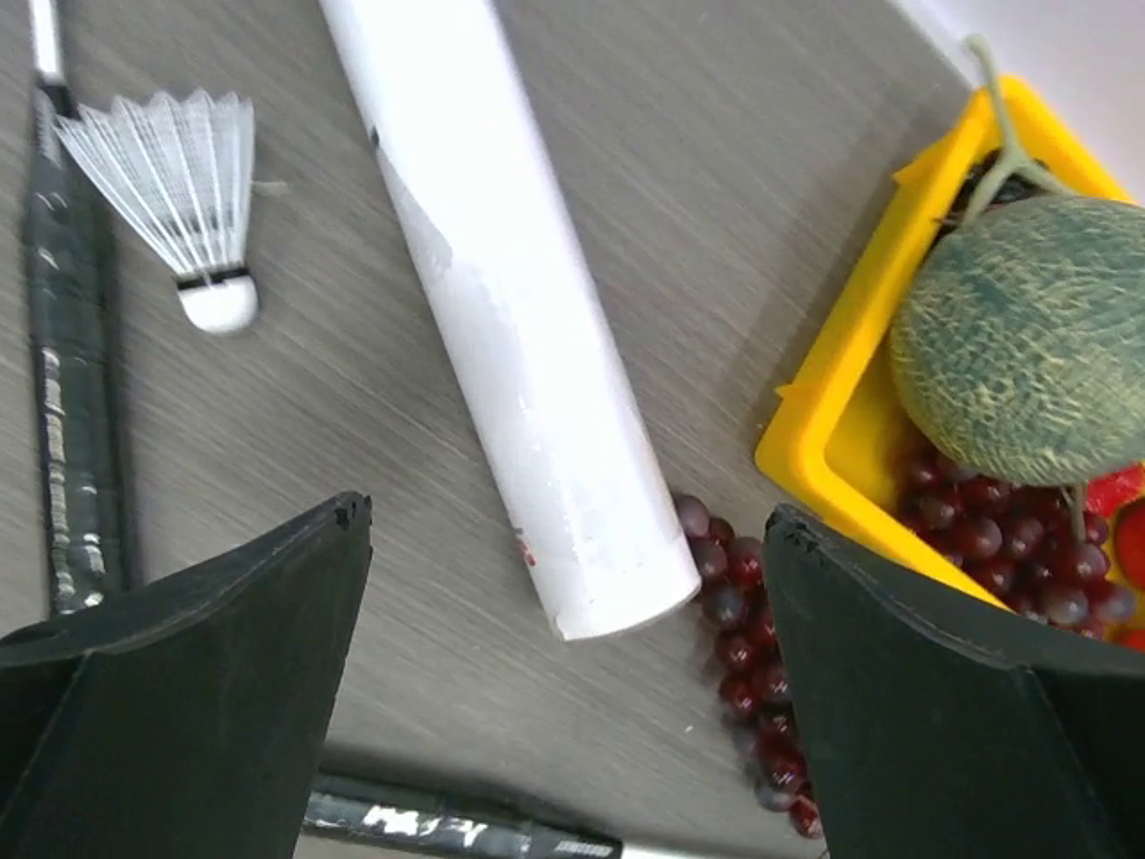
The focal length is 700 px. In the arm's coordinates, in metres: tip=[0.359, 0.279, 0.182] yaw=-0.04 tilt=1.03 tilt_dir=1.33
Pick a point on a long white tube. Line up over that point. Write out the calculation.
Long white tube: pixel (432, 70)
Where the gripper would land: (447, 514)
Error right in the picture ≈ -0.021 m
Error up in the picture ≈ 0.159 m
Picture right, in the arm's axes = (cos(yaw), sin(yaw)) = (cos(-0.04), sin(-0.04)) = (0.999, -0.040)
Picture up, in the arm's axes = (-sin(yaw), cos(yaw)) = (0.040, 0.999)
Move = error right × picture right + error up × picture up = -0.021 × (0.999, -0.040) + 0.159 × (0.040, 0.999) = (-0.015, 0.160) m
New position = tip + move = (0.359, 0.279) + (-0.015, 0.160) = (0.344, 0.439) m
Distance to move = √((-0.015)² + 0.160²) = 0.161 m
Lined up before the move (within 0.02 m)? 0.161 ≥ 0.02, so no
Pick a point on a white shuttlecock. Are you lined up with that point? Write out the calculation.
White shuttlecock: pixel (169, 160)
Where the gripper would land: (447, 514)
Error right in the picture ≈ -0.105 m
Error up in the picture ≈ 0.115 m
Picture right, in the arm's axes = (cos(yaw), sin(yaw)) = (cos(-0.04), sin(-0.04)) = (0.999, -0.040)
Picture up, in the arm's axes = (-sin(yaw), cos(yaw)) = (0.040, 0.999)
Move = error right × picture right + error up × picture up = -0.105 × (0.999, -0.040) + 0.115 × (0.040, 0.999) = (-0.100, 0.119) m
New position = tip + move = (0.359, 0.279) + (-0.100, 0.119) = (0.259, 0.398) m
Distance to move = √((-0.100)² + 0.119²) = 0.155 m
Lined up (within 0.02 m)? 0.155 ≥ 0.02, so no
